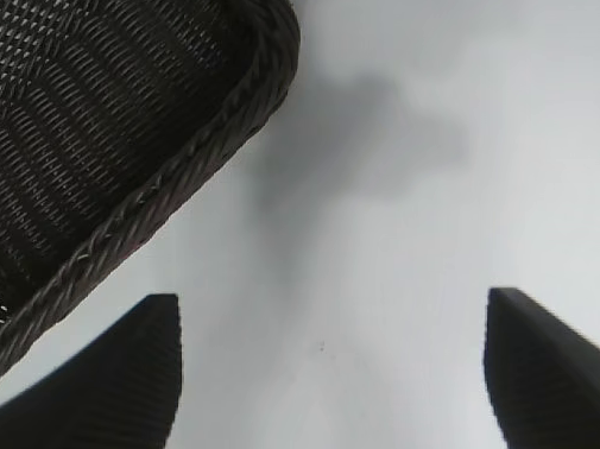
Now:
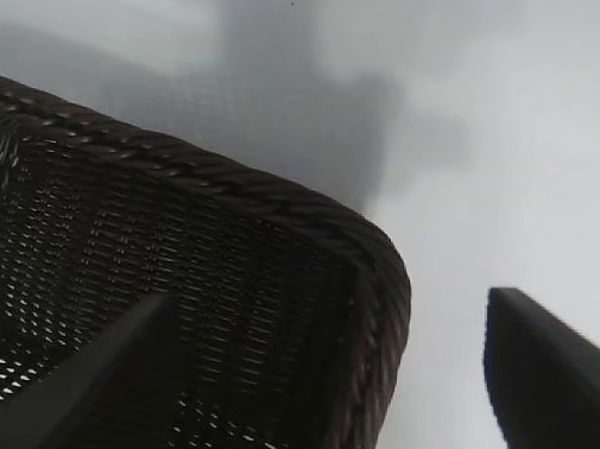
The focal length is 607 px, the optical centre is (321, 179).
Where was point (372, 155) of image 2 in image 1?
[369, 154]
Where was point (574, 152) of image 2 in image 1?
[566, 153]
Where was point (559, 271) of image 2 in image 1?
[550, 269]
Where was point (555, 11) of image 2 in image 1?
[548, 14]
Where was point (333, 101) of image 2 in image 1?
[331, 102]
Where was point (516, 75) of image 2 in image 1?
[510, 77]
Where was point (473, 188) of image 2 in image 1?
[467, 187]
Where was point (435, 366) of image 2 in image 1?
[428, 362]
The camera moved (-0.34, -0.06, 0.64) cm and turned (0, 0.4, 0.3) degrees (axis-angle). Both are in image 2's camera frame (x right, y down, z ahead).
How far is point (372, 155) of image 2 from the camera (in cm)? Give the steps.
Same point in image 1: (369, 154)
Lens distortion: small
Without the rotation = (369, 154) rotated by (0, -0.4, -0.3) degrees = (365, 154)
Parallax in x = 365 - 372 = -7 px, too small to triangulate
Estimated depth ~ 30.9 cm
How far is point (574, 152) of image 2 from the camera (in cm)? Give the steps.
Same point in image 1: (566, 153)
Lens distortion: small
Without the rotation = (566, 153) rotated by (0, -0.4, -0.3) degrees = (561, 152)
Parallax in x = 561 - 574 = -13 px
Pixels from centre = 561 - 321 = 240 px
Depth = (focal length * move right - pixels from centre * move ahead) / parallax = (607 * (-0.34) - 240 * 0.64) / (-13) = (-206.38 - 153.6) / (-13) = -359.98 / (-13) = 27.7 cm
